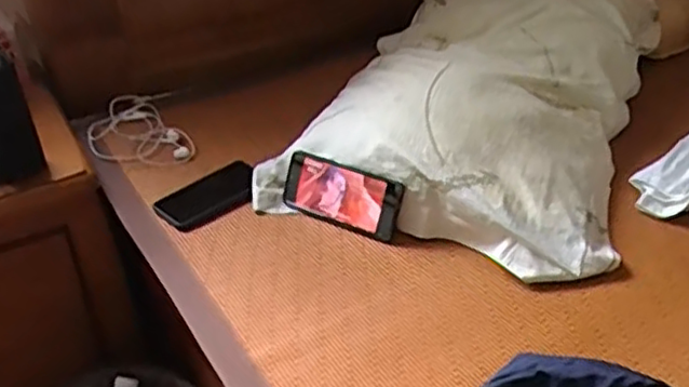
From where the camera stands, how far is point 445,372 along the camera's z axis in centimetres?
75.8

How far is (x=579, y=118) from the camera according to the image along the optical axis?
1014 millimetres

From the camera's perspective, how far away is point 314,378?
2.477 ft

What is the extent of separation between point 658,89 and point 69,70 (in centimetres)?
101.3

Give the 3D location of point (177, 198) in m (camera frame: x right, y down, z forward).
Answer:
(-0.232, 0.007, 1.012)

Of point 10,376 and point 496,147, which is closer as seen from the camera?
point 496,147

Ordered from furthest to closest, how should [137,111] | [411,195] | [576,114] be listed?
[137,111] > [576,114] > [411,195]

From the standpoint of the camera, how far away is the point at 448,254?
35.95 inches

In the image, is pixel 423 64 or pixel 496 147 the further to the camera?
pixel 423 64

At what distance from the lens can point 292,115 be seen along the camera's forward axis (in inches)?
45.58

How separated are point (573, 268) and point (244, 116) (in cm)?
55.2

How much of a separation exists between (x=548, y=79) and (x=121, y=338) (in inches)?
29.80

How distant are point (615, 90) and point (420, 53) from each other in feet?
0.978

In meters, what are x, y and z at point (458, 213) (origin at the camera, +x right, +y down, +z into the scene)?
(0.140, 0.024, 0.892)

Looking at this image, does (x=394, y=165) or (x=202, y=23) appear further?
(x=202, y=23)

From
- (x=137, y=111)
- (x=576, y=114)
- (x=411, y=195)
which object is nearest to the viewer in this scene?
(x=411, y=195)

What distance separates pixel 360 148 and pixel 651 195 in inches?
15.38

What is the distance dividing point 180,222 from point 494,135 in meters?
0.427

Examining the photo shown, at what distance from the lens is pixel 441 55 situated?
1065mm

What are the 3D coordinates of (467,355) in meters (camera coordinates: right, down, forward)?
(0.131, 0.172, 0.777)

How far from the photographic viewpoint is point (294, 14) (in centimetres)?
123.4

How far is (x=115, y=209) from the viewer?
0.998 meters

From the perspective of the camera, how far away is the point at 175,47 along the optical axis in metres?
1.146
